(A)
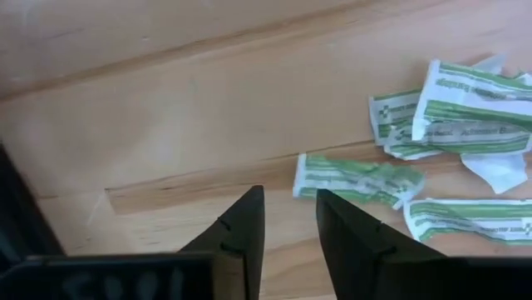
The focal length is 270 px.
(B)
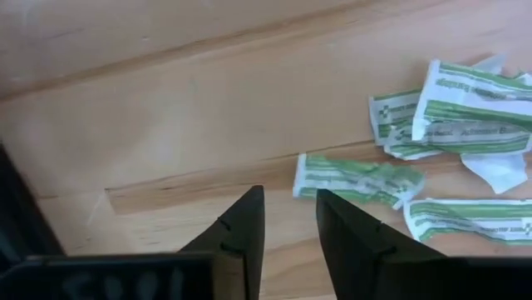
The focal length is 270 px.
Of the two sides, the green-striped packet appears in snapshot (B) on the right.
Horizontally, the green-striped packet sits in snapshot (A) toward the right.
